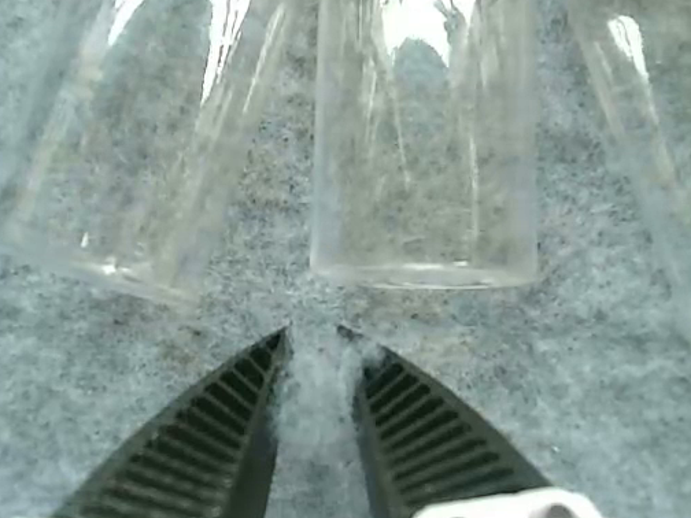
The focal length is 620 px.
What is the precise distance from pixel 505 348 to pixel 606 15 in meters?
0.077

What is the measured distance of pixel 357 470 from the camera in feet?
0.430

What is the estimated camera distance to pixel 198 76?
13.9 cm

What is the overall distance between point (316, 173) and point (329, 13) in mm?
37

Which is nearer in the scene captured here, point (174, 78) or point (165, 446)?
point (165, 446)

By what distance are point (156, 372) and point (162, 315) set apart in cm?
1.2

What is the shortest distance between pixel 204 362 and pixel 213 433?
3.8cm

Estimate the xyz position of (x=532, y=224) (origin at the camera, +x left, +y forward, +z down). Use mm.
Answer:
(-40, 135, -8)

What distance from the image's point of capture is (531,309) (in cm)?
13.3

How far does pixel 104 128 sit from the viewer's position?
0.138 metres

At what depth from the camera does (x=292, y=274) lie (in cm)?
13.5

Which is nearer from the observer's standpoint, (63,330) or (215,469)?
(215,469)

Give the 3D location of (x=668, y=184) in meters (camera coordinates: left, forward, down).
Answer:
(-0.070, 0.135, -0.016)

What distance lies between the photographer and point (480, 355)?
133 mm

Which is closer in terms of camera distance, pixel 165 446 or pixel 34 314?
pixel 165 446

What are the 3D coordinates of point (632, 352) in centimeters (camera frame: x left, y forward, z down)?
(-6.0, 13.3, 2.0)

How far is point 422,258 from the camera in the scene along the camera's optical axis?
0.442ft

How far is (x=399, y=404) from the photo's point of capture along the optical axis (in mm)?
107

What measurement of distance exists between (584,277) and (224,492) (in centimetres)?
8.8

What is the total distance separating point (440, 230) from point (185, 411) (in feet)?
0.214

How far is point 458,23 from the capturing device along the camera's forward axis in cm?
13.8
